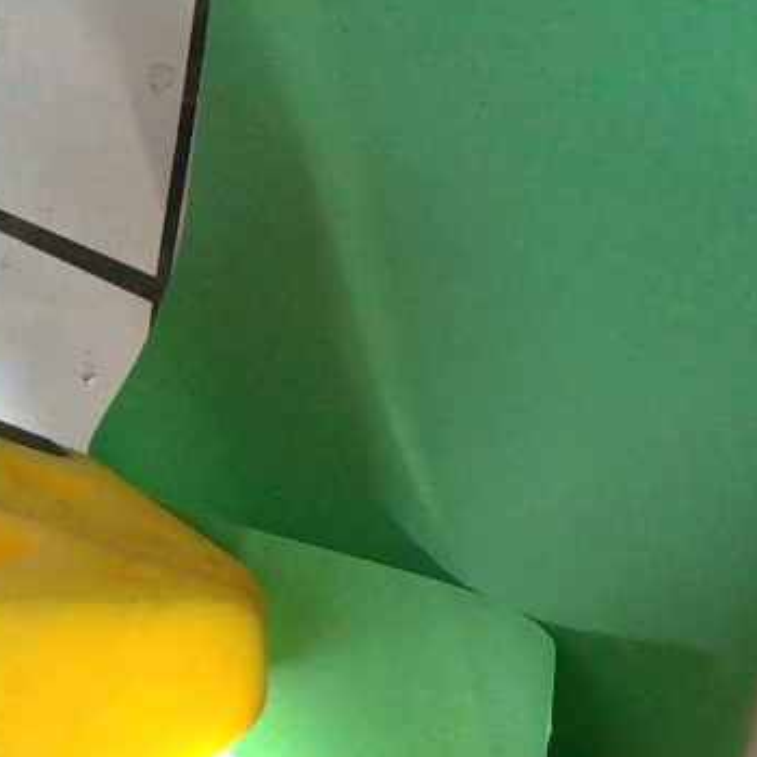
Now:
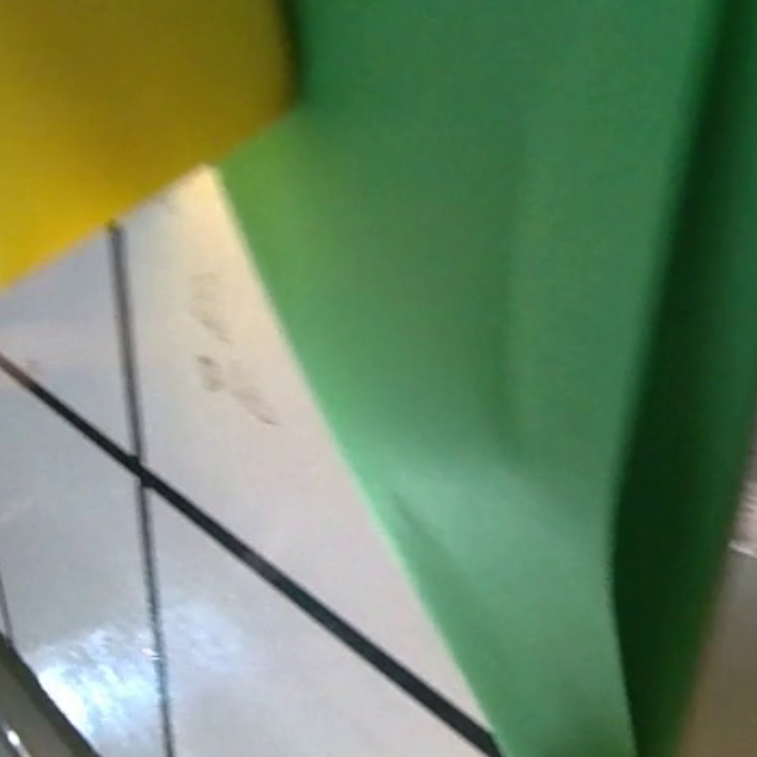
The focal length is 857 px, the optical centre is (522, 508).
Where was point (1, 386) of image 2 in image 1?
out of view
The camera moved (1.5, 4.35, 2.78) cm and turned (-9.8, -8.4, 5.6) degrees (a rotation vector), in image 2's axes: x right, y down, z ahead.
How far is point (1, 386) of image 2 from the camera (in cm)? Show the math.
Match in image 1: out of view, so can't triangulate
Depth ≈ 19.0 cm
